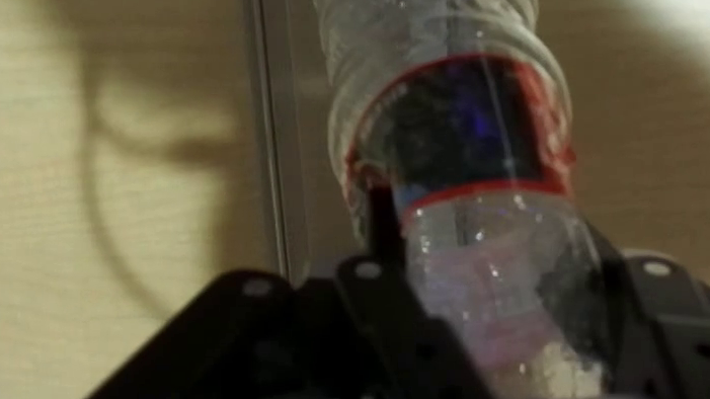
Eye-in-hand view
Comparing the surface at <565, 316> with the surface at <707, 50>, the nearer to the camera is the surface at <565, 316>.
